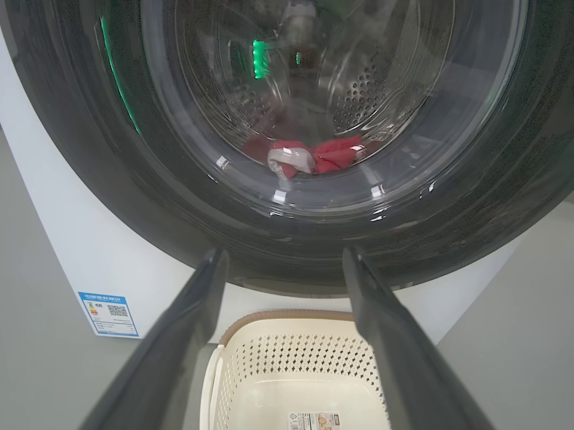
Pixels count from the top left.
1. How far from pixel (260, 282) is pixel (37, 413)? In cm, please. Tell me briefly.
As the crow flies, pixel (37, 413) to pixel (260, 282) is 40.6 centimeters.
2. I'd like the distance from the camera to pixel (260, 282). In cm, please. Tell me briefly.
The depth of pixel (260, 282) is 34.4 centimeters.
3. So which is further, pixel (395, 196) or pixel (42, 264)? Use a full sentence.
Comparing pixel (395, 196) with pixel (42, 264), the object at greater depth is pixel (42, 264).
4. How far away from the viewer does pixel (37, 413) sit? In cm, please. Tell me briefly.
Looking through the camera, pixel (37, 413) is about 39.5 centimeters away.
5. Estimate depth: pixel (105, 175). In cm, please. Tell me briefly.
The scene depth at pixel (105, 175) is 27.2 centimeters.
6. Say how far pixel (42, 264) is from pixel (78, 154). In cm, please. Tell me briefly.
Between pixel (42, 264) and pixel (78, 154), the distance is 55.1 centimeters.
